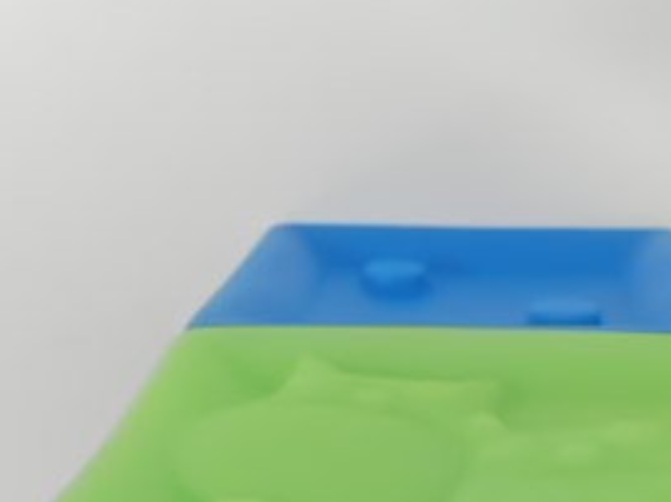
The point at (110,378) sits 6.8 inches from the camera.
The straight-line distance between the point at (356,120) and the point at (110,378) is 1.9 inches.
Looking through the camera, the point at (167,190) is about 6.6 inches away.
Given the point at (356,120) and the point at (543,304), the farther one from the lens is the point at (356,120).
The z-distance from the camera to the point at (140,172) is 6.6 inches.
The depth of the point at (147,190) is 6.6 inches.
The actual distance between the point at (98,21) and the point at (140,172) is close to 0.8 inches.
